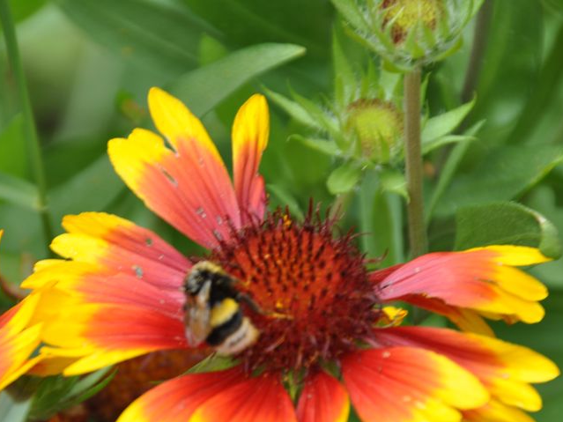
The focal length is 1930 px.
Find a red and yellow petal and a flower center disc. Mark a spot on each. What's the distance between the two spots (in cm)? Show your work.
Red and yellow petal: pixel (482, 360), depth ≈ 28.6 cm
Flower center disc: pixel (299, 291), depth ≈ 30.6 cm
Difference in the image plane ≈ 2.8 cm
Depth difference = 30.6 − 28.6 = 2.0 cm
Straight-line distance = √(difference in the image plane² + depth difference²) = √(2.8² + 2.0²) = 3.4 cm
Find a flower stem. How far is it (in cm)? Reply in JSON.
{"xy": [414, 160], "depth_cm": 30.2}
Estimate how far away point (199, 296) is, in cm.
28.6
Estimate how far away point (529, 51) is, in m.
0.39
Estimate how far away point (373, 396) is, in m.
0.28
